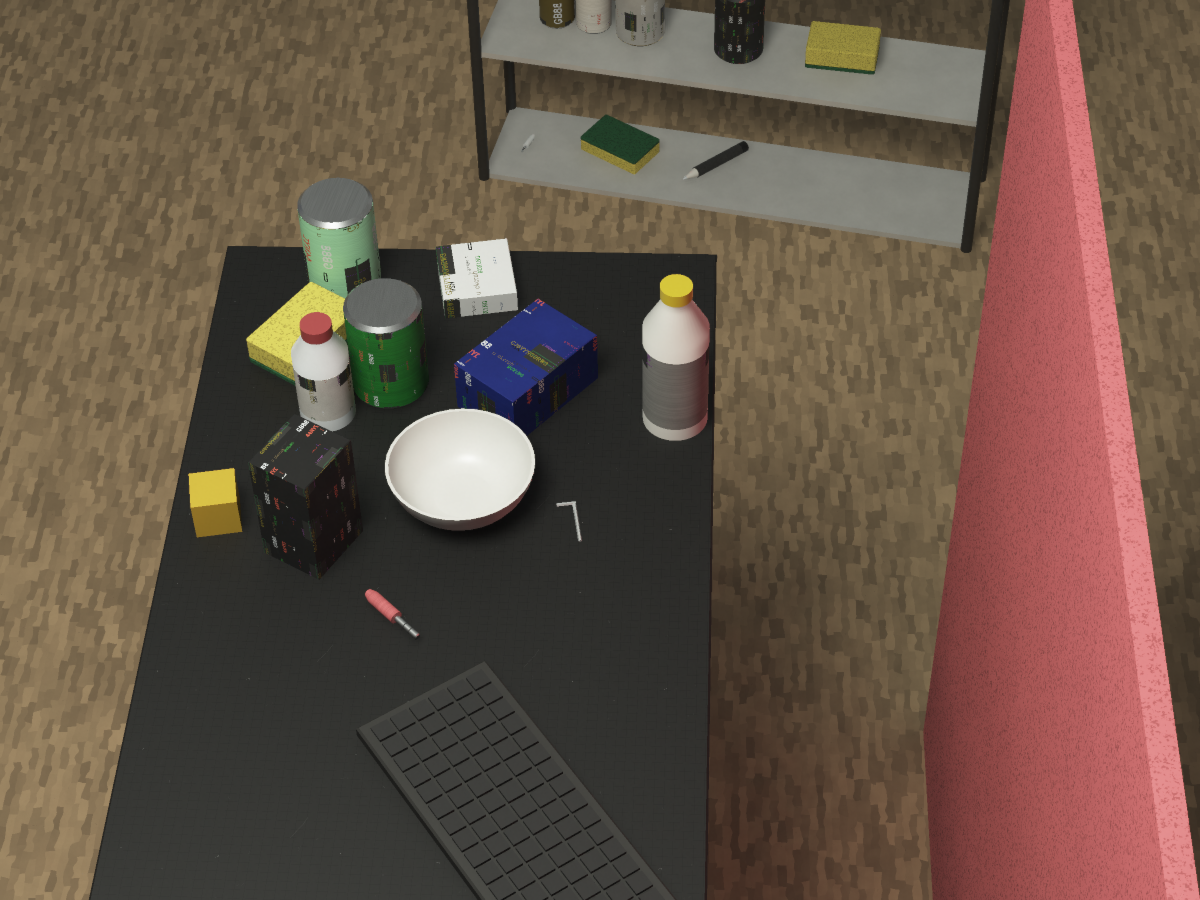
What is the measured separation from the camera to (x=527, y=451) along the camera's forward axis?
2.254 metres

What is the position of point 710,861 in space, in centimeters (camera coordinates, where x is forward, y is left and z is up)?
(297.8, -13.5, -50.2)

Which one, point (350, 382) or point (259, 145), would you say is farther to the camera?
point (259, 145)

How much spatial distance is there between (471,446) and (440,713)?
1.016ft

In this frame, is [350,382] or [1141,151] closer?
[350,382]

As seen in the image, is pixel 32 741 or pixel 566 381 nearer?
pixel 566 381

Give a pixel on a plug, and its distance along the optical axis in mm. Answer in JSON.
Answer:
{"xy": [389, 611], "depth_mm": 2168}

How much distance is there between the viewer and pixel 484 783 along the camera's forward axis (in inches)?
80.17

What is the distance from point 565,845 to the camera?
199.4 cm

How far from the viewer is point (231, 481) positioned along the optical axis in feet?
7.333

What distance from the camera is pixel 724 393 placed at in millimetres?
3508

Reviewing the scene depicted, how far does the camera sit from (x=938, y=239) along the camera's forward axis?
12.154 ft

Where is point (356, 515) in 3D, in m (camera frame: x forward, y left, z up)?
(2.222, 0.222, -0.060)

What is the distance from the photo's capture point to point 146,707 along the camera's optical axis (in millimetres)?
2116

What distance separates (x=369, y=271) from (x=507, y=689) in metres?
0.524

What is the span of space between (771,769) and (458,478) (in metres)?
0.936

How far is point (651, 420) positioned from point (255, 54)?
1947mm

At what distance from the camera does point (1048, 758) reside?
2008mm

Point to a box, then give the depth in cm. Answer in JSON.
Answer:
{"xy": [306, 496], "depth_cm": 212.4}
